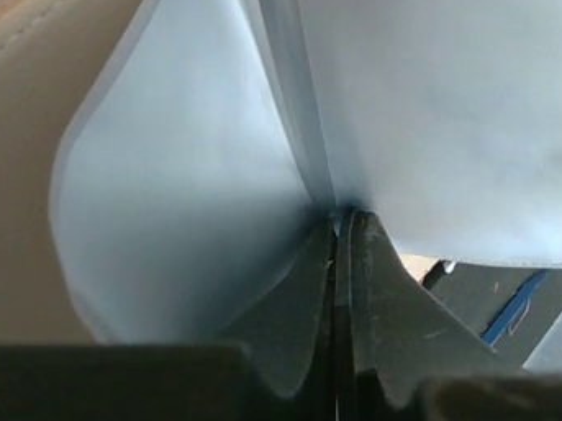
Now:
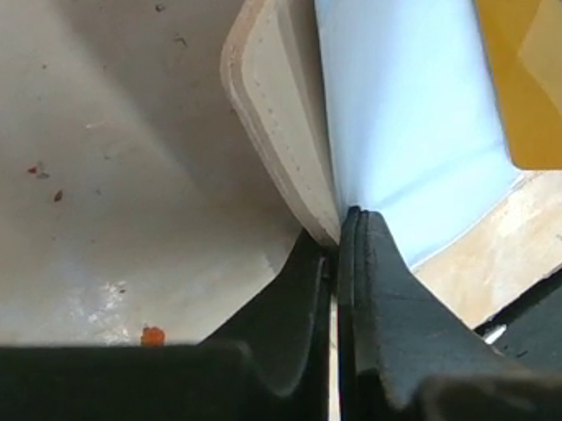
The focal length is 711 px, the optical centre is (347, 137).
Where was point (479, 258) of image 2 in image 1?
hidden
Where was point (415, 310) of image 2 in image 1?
on the gripper
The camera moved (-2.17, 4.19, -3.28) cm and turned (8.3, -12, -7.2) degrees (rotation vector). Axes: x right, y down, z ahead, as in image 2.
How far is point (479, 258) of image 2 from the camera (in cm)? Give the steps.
Match in image 1: hidden, so can't triangulate
Depth by eye ≈ 19.0 cm
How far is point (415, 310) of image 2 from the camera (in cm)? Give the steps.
Match in image 1: it moves with the camera, so can't triangulate
Depth by eye ≈ 9.6 cm
